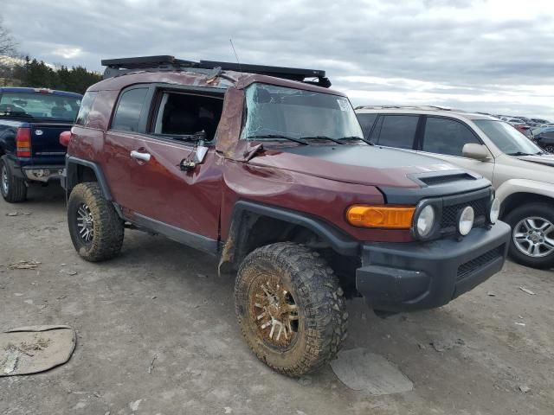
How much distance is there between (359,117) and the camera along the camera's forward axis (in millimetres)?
7137

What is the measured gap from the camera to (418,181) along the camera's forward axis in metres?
2.74

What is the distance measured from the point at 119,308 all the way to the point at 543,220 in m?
4.87

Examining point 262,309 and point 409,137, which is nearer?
point 262,309

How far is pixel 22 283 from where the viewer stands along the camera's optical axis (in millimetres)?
4262

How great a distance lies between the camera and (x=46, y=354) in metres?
3.05

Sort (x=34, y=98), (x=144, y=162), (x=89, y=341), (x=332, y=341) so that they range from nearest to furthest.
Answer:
(x=332, y=341), (x=89, y=341), (x=144, y=162), (x=34, y=98)

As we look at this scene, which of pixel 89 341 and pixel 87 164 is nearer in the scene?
pixel 89 341

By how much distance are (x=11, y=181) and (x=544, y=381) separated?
749cm

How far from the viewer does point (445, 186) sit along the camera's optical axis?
2850 mm

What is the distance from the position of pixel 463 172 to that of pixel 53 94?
24.7 ft

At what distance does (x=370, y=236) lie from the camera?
8.55 ft

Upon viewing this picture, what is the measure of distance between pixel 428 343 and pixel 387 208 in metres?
1.58

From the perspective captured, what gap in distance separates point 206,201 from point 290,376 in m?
1.40

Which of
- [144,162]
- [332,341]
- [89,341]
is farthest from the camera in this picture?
[144,162]

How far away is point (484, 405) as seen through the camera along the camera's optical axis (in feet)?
9.21

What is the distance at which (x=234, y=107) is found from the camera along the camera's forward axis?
335 cm

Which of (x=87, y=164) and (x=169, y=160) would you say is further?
(x=87, y=164)

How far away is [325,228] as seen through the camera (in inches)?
106

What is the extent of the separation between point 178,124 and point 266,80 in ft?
3.73

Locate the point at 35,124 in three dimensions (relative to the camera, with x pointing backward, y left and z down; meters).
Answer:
(-6.71, 3.63, -1.24)

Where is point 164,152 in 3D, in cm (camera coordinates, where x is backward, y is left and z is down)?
(-375, 94, -46)

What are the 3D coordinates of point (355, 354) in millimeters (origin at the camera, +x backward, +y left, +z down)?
(-3293, -579, 1091)
